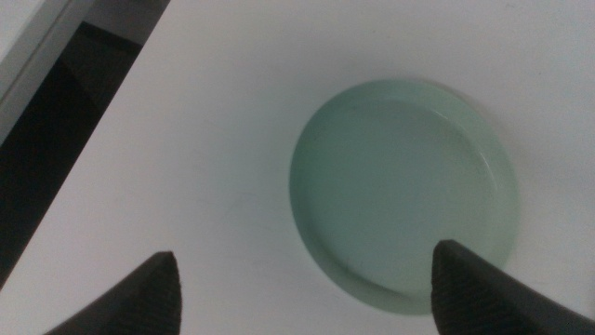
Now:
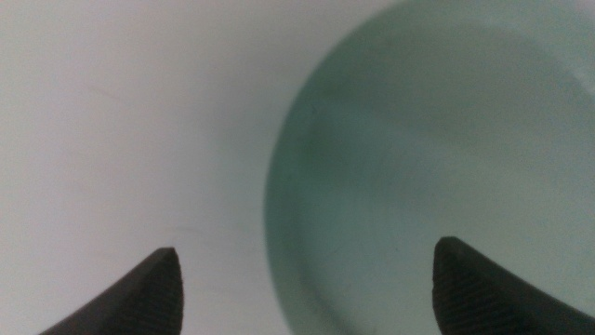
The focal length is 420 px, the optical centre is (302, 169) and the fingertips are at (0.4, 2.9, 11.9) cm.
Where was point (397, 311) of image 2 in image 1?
[363, 249]
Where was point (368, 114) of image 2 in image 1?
[347, 140]
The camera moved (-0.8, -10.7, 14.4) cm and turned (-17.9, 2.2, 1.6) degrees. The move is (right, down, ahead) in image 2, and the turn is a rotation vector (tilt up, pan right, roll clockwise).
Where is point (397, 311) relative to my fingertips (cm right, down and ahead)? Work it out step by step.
Match in image 1: (363, 249)
Lens distortion: small
With the camera's turn undone = (363, 249) rotated by (17.9, -2.2, -1.6) degrees = (346, 115)
Parallax in y = 115 − 311 = -196 px
Pixels from centre = 115 − 169 = -54 px
Depth = (focal length × move down − pixels from centre × move ahead) / parallax = (420 × (-10.7) − (-54) × 14.4) / (-196) = (-4494 − (-777.6)) / (-196) = -3716.4 / (-196) = 19.0 cm
Right of the camera = (x − centre x) × depth / focal length = (397 − 302) × 19.0 / 420 = 4.3 cm
Down from the camera = (y − centre y) × depth / focal length = (311 − 169) × 19.0 / 420 = 6.4 cm
Offset = (right, down, depth) − fingertips = (4.3, 6.4, 19.0) − (0.4, 2.9, 11.9) = (3.9, 3.5, 7.1) cm
Would the fingertips close on that exact spot? no
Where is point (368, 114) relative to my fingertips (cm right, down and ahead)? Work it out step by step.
Match in image 1: (347, 140)
Lens distortion: small
With the camera's turn undone = (347, 140) rotated by (17.9, -2.2, -1.6) degrees = (331, 0)
Parallax in y = 0 − 114 = -114 px
Pixels from centre = 0 − 169 = -169 px
Depth = (focal length × move down − pixels from centre × move ahead) / parallax = (420 × (-10.7) − (-169) × 14.4) / (-114) = (-4494 − (-2433.6)) / (-114) = -2060.4 / (-114) = 18.1 cm
Right of the camera = (x − centre x) × depth / focal length = (368 − 302) × 18.1 / 420 = 2.8 cm
Down from the camera = (y − centre y) × depth / focal length = (114 − 169) × 18.1 / 420 = -2.4 cm
Offset = (right, down, depth) − fingertips = (2.8, -2.4, 18.1) − (0.4, 2.9, 11.9) = (2.4, -5.3, 6.2) cm
Would the fingertips close on that exact spot? no
